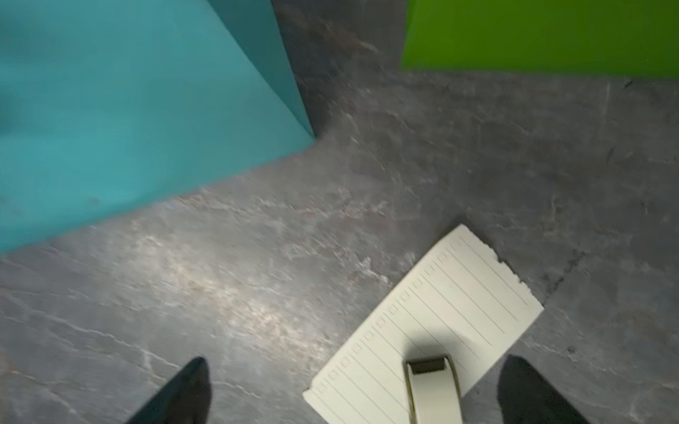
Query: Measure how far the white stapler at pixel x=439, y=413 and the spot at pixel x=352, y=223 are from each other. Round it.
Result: Estimated: 10 centimeters.
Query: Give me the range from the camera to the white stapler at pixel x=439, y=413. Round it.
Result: Approximately 19 centimeters.
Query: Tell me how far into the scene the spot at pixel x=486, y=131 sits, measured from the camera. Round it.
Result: 20 centimeters, roughly.
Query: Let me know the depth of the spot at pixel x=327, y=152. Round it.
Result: 21 centimeters or so.
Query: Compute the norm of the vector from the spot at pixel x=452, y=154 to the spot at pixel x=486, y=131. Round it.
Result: Somewhere around 2 centimeters.
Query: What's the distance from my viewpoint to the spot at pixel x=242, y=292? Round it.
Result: I'd say 22 centimeters.
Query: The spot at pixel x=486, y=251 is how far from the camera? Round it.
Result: Estimated at 21 centimeters.
